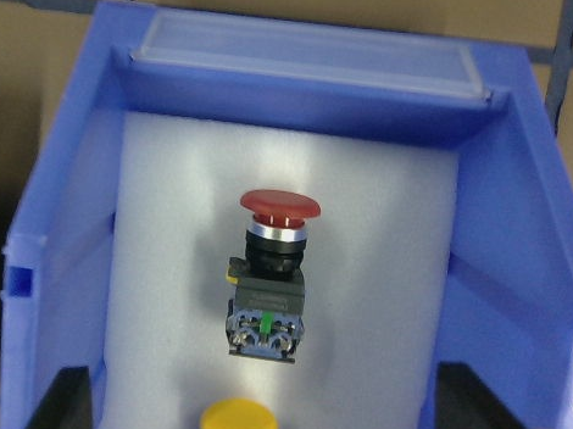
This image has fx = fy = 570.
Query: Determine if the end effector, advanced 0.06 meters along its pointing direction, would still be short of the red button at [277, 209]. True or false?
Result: True
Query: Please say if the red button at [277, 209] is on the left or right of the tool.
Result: Easy: right.
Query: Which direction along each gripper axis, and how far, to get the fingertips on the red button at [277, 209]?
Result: In the end effector's own frame, reaching the red button at [277, 209] takes a move of 0.015 meters right, 0.030 meters up and 0.103 meters forward.
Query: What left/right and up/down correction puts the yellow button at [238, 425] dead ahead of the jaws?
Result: 0.002 meters left and 0.079 meters down in the end effector's frame.
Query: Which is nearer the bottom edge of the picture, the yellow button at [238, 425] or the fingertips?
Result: The yellow button at [238, 425] is nearer the bottom of the picture than the fingertips.
